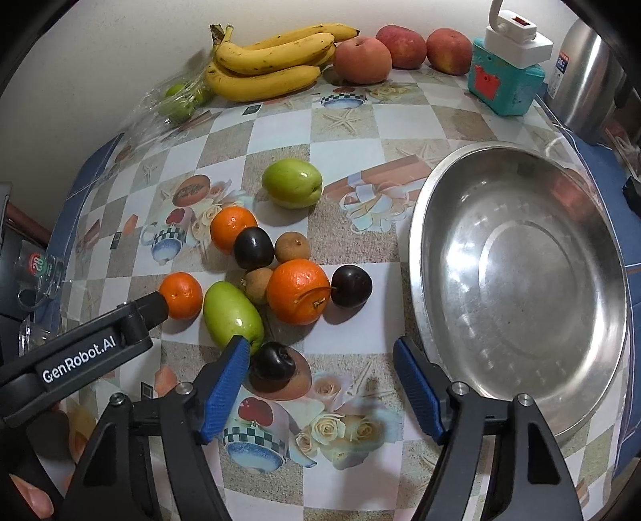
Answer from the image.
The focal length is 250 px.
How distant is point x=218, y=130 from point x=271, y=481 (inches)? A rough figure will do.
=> approximately 15 inches
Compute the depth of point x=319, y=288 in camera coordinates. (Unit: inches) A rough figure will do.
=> approximately 5 inches
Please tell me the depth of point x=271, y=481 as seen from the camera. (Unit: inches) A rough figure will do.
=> approximately 5 inches
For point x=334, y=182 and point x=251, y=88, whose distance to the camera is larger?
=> point x=251, y=88
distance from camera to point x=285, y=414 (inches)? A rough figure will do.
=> approximately 6 inches
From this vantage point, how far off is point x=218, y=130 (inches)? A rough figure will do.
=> approximately 10 inches
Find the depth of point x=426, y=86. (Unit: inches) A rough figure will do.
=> approximately 9 inches
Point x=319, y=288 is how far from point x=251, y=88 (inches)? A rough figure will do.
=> approximately 11 inches
